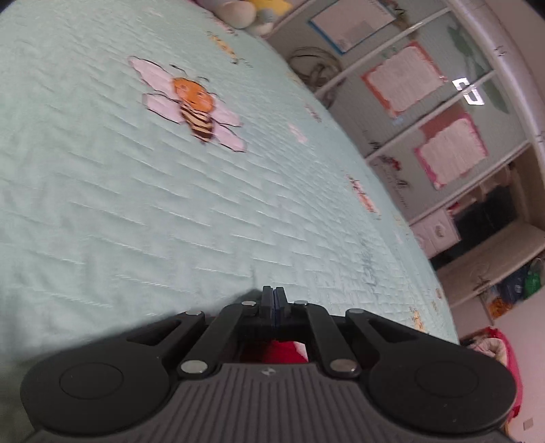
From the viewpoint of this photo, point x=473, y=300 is 202.7 cm away.
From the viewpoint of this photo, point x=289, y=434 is 4.4 cm away.
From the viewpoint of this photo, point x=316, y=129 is 57.4 cm away.
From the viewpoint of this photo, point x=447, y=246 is 199.4 cm away.
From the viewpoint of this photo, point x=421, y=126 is 169.4 cm away.
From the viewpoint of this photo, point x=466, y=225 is 264.3 cm away.
